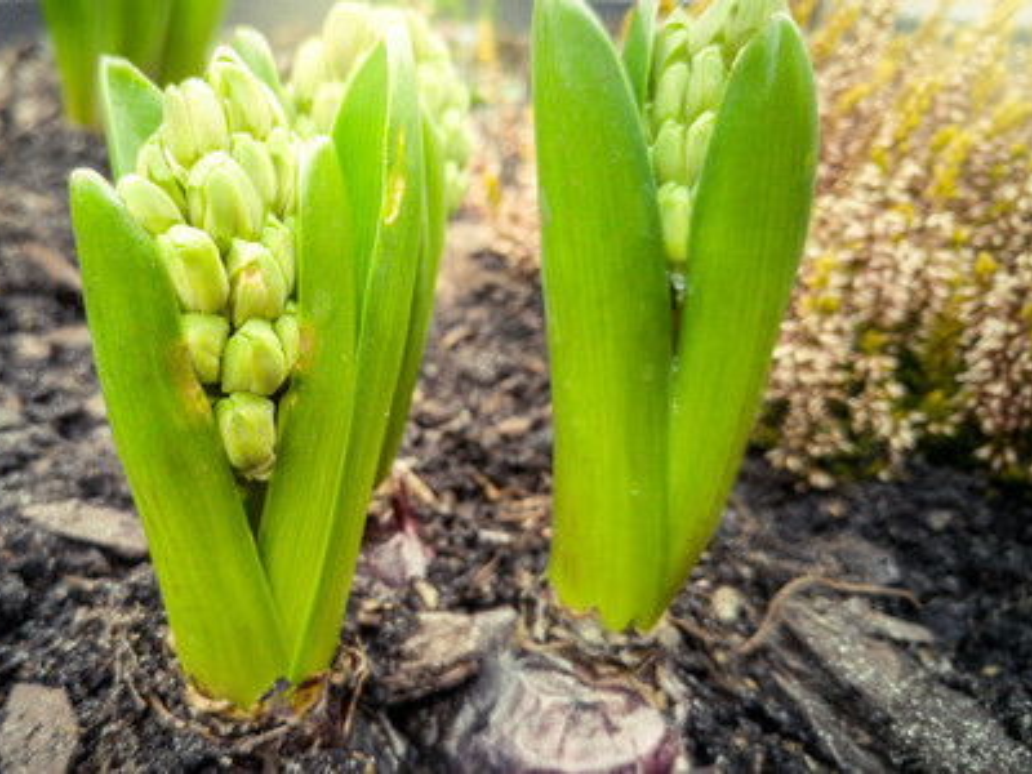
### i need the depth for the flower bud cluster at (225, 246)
Roughly 21.8 centimeters from the viewpoint.

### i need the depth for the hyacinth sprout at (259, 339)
Roughly 21.7 centimeters from the viewpoint.

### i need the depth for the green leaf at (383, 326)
Roughly 22.8 centimeters from the viewpoint.

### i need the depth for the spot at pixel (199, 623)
Roughly 24.2 centimeters from the viewpoint.

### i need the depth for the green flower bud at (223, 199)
Roughly 21.3 centimeters from the viewpoint.

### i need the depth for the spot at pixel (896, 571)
Roughly 34.1 centimeters from the viewpoint.

